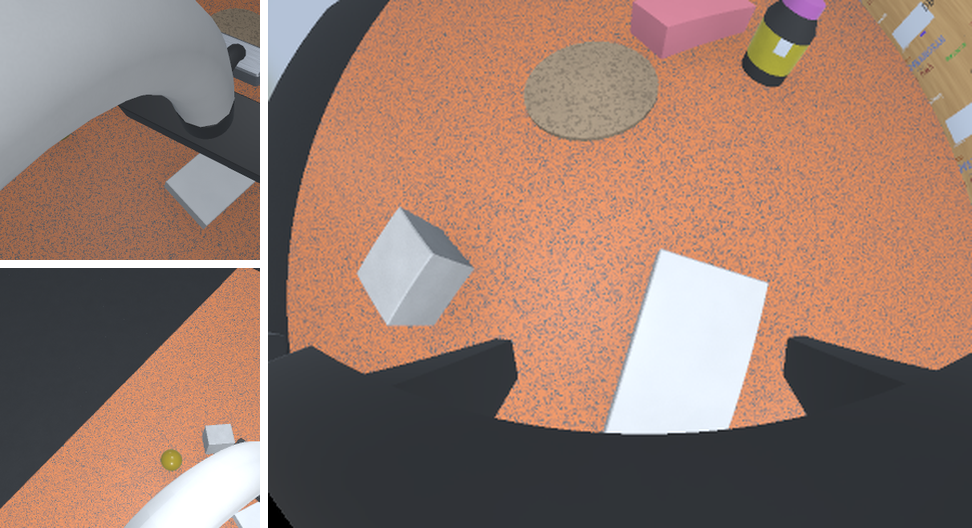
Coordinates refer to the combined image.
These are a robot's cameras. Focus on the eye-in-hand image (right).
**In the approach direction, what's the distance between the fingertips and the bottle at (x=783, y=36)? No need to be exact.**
about 7 cm

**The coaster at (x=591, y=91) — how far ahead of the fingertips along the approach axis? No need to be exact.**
about 10 cm

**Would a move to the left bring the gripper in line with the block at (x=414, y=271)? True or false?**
true

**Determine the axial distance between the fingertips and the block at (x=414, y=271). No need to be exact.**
about 1 cm

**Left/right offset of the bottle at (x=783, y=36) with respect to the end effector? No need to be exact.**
9 cm right

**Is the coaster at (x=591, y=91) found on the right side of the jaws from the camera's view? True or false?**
false

